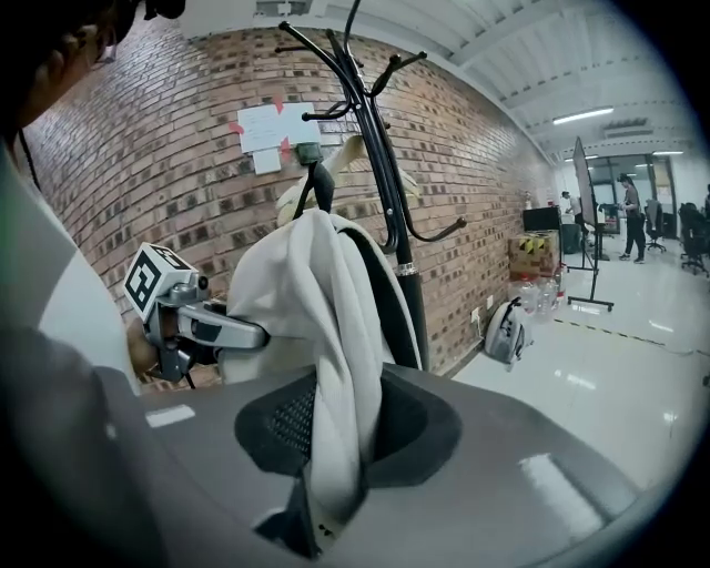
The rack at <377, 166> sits 11.4 in from the camera.
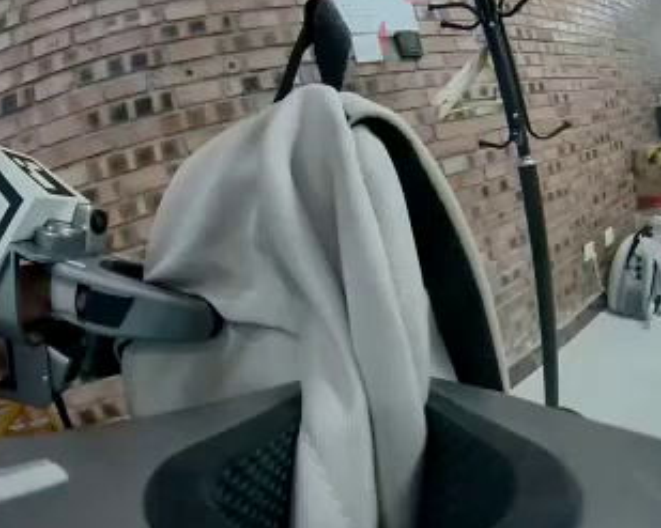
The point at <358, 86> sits 33.9 in from the camera.
